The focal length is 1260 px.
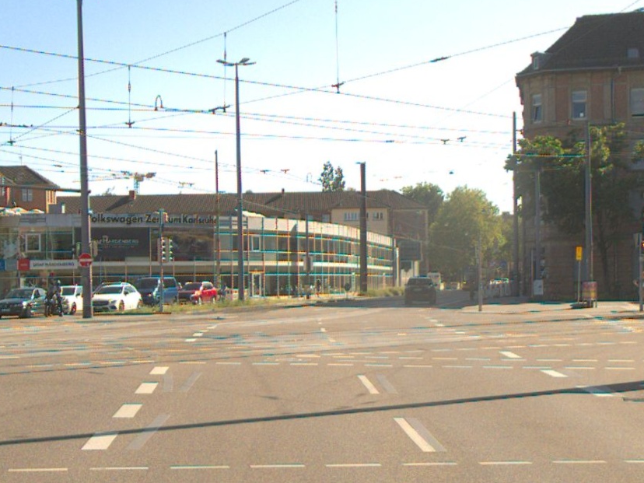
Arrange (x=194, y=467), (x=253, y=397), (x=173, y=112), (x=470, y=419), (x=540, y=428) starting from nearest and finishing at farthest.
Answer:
(x=194, y=467)
(x=540, y=428)
(x=470, y=419)
(x=253, y=397)
(x=173, y=112)

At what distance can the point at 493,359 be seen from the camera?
24.3m

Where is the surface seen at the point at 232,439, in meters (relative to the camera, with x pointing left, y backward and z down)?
(0.91, -12.73, 1.92)

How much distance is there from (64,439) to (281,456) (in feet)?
8.45

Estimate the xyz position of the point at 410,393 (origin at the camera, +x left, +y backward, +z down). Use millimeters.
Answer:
(-1255, -17898, 2074)

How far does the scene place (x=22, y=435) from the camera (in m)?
13.2

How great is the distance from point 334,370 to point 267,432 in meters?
8.20

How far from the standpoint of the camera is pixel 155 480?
33.0 ft

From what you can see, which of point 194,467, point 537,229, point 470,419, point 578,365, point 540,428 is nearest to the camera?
point 194,467

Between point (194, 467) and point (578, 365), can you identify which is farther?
point (578, 365)

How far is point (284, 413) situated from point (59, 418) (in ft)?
8.94

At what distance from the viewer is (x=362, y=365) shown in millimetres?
22745

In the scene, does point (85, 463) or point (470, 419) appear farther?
point (470, 419)

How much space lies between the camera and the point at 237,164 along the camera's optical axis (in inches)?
3016

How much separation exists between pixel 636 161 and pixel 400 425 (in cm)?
6952

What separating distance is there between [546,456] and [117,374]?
10.5 metres

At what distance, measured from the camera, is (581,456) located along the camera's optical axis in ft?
38.1

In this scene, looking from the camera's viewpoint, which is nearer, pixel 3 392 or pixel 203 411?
pixel 203 411

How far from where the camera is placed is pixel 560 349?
2727cm

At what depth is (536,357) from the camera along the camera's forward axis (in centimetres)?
2511

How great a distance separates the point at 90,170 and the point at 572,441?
44240 mm

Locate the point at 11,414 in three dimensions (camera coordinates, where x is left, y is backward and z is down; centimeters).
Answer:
(380, -1519, 202)

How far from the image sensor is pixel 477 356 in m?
25.4
